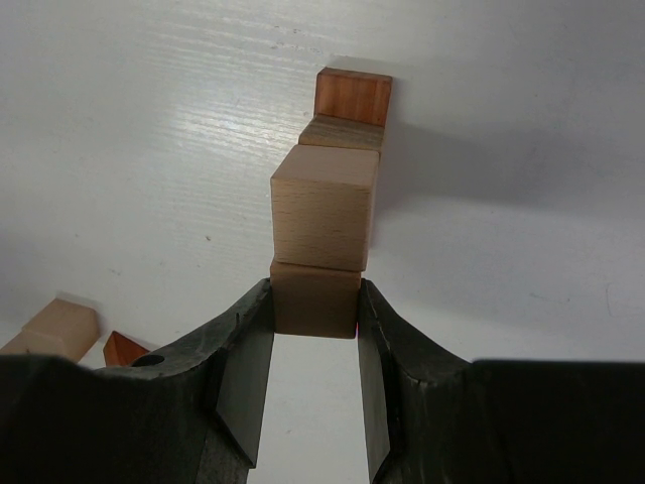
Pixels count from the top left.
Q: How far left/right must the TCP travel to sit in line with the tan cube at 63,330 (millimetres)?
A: Left: 170 millimetres
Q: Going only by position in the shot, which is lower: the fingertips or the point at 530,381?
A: The point at 530,381
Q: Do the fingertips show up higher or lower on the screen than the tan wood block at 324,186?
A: Lower
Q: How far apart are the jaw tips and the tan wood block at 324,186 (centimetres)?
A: Approx. 5.0 centimetres
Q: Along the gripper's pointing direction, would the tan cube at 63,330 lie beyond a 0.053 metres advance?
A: Nope
